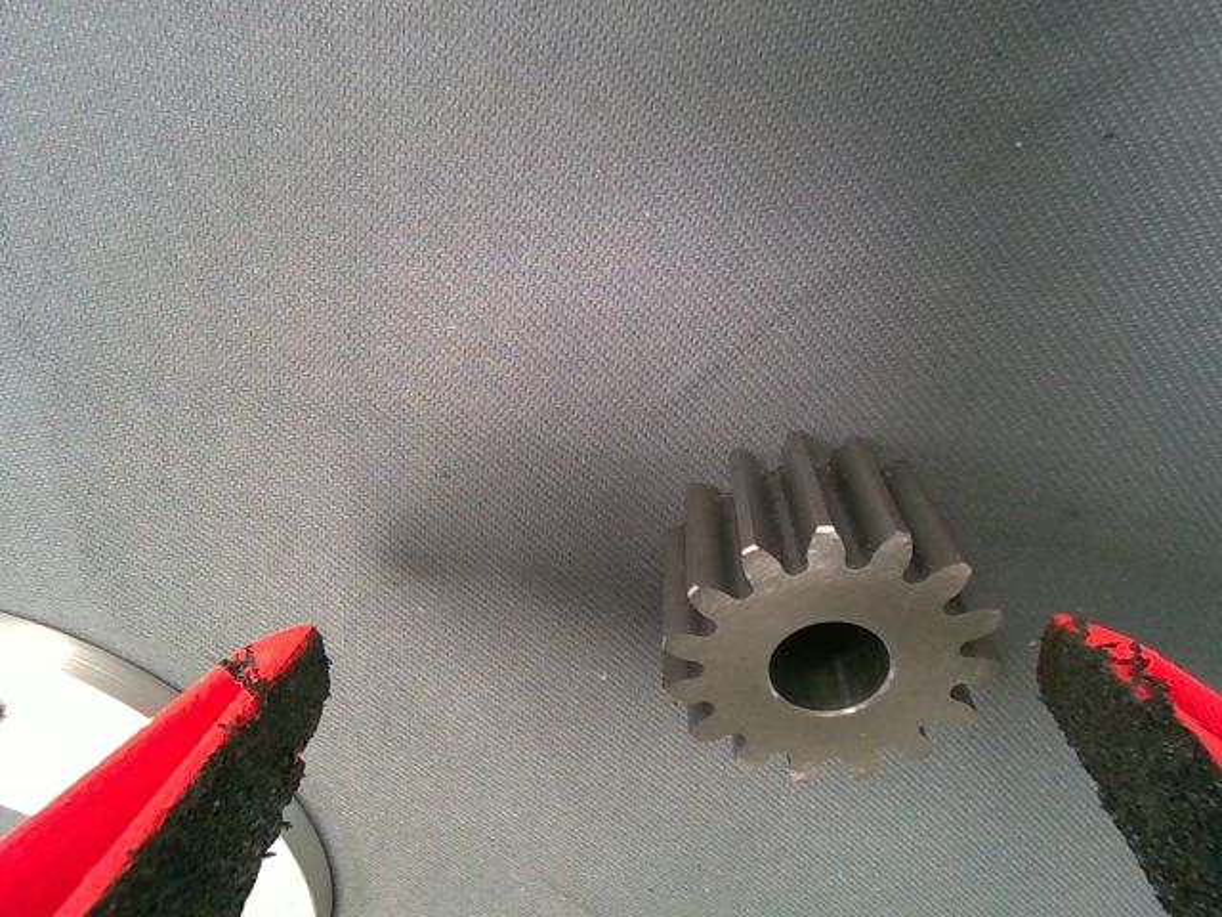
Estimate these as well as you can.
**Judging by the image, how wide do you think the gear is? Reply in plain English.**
Looks like 4.1 centimetres.

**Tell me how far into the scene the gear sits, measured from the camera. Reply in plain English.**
Close to 8.9 centimetres.

